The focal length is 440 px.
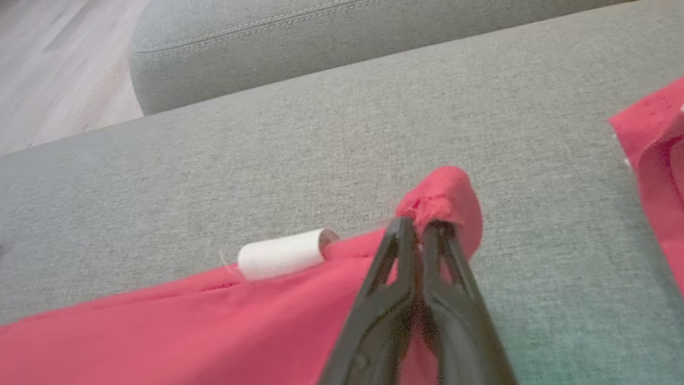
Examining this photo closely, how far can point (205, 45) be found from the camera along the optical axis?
1.531ft

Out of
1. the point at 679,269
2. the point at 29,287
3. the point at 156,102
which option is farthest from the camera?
the point at 156,102

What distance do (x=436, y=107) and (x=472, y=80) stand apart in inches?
1.11

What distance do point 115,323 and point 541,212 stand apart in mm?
175

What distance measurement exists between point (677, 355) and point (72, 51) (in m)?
1.76

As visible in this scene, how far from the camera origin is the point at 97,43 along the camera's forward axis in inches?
58.93

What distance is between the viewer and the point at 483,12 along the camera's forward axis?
380 millimetres

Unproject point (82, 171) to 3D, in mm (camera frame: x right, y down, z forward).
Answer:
(-159, -13, 298)

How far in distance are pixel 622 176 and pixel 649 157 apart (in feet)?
0.15

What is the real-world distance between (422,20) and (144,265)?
12.18 inches

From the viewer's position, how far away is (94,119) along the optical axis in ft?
3.88

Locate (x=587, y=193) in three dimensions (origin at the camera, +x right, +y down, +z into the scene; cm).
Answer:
(9.4, 0.0, 15.5)

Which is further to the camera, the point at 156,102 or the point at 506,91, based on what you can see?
the point at 156,102

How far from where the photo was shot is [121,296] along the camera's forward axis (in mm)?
200

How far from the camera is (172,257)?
207 mm

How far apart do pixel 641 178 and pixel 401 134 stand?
117 mm

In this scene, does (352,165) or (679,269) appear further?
(352,165)

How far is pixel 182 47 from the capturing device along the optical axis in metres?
0.48

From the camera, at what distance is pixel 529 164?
174mm

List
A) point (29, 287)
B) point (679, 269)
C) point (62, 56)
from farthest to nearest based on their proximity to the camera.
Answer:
1. point (62, 56)
2. point (29, 287)
3. point (679, 269)

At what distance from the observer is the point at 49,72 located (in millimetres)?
1468

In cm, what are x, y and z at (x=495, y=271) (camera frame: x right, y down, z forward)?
(5.4, 2.8, 14.8)

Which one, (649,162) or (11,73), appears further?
(11,73)
